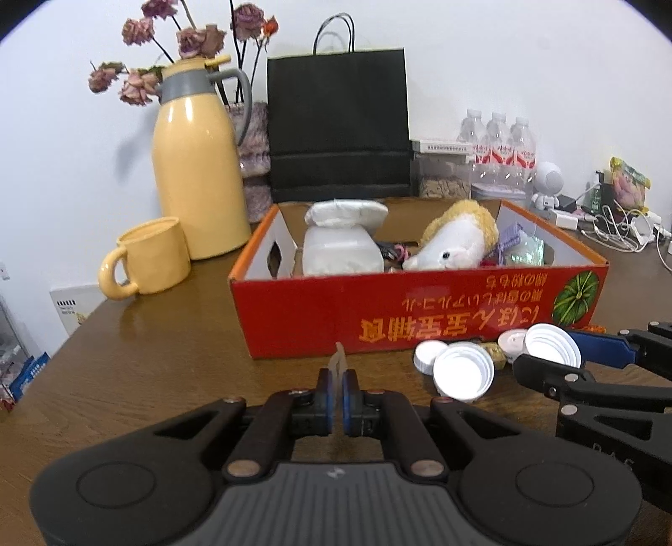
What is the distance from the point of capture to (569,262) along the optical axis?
0.261 m

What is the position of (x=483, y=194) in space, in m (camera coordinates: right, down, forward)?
(0.281, -0.208, 0.527)

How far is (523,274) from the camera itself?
8.10 inches

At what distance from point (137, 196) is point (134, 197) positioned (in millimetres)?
12

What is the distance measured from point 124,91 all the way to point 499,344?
24.28 inches

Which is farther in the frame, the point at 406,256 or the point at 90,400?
the point at 406,256

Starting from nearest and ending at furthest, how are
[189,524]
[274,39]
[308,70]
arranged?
[189,524], [308,70], [274,39]

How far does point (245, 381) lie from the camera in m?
0.223

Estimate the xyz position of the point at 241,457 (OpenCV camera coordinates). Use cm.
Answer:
(-2.2, 3.5, 6.3)

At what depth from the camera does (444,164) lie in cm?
51.0

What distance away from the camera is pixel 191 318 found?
302mm

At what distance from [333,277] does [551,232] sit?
27.5cm

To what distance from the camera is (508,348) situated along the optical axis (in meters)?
0.214

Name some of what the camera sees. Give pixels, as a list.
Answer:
- thin clear scrap (338,360)

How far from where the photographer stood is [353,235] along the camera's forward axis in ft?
0.891

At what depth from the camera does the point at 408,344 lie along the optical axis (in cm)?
23.7

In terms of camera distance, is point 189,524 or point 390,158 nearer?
point 189,524

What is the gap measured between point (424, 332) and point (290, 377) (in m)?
0.106
